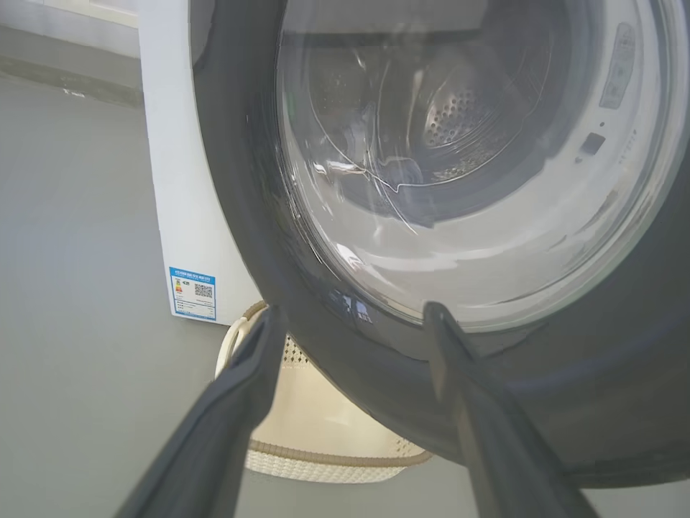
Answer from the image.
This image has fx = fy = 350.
sensor-to-point at (62, 370) distance = 48 cm
the point at (390, 492) distance from lens = 46 cm
dist the point at (115, 479) to the point at (62, 370) = 17 cm
the point at (47, 488) distance from lens = 39 cm
